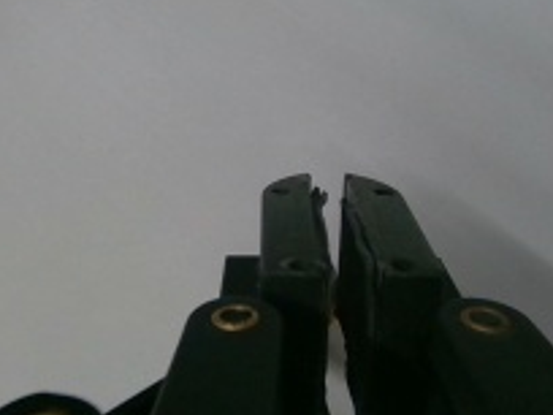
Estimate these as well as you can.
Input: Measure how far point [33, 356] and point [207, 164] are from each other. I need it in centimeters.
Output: 6.4 cm.
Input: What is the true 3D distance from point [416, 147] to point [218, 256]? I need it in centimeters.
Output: 5.4 cm.
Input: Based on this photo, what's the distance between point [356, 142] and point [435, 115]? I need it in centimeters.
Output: 2.0 cm.
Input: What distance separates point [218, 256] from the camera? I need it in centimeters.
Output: 14.3 cm.
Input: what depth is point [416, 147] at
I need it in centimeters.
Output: 13.9 cm.
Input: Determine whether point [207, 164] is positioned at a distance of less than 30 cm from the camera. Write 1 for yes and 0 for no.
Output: 1
